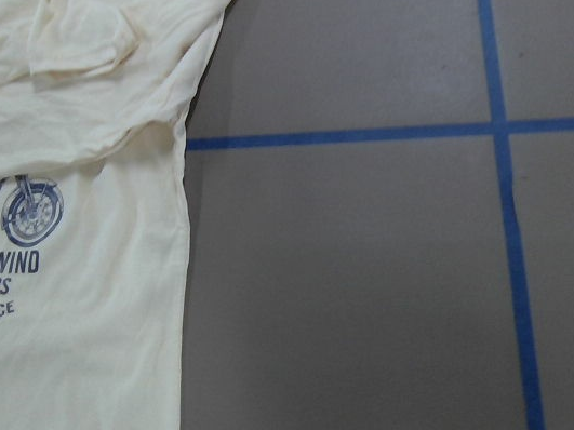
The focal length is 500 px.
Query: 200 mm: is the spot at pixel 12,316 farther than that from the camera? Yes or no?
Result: Yes.
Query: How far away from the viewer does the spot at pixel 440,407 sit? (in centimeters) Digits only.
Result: 30.1
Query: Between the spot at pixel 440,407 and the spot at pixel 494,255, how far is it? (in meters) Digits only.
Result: 0.100
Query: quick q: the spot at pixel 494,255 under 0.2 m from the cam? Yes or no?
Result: No.
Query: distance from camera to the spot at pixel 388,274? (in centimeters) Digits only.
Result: 32.8
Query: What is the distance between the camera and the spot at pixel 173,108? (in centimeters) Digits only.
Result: 37.1
